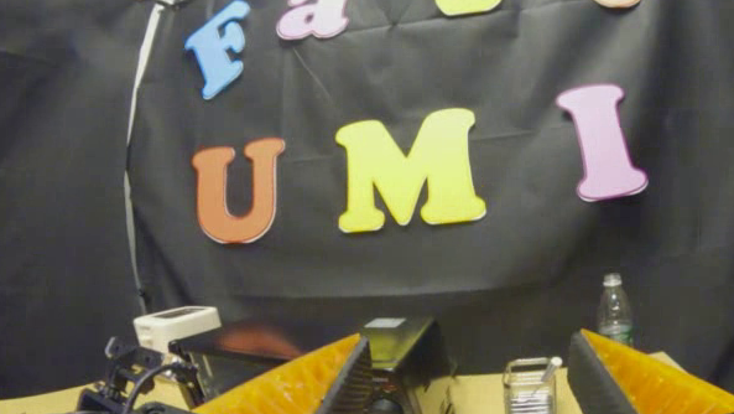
Question: Which is farther from the spot the photo was taken from, point [355, 315] or the oven at [409, 407]?
Answer: point [355, 315]

Question: What is the depth value of point [381, 393] in centimeters? Leave out the unit.
Answer: 37.9

Question: How far does point [199, 243] lie from the point of view of this shot in centimeters? Leave out the unit.
Answer: 112.1

Question: Tell me the distance between the camera and point [154, 13]. Use centimeters. Leave out the unit.
Answer: 127.1

Question: what depth is point [213, 89] at
Use centimeters. Leave out the unit.
Answer: 117.4

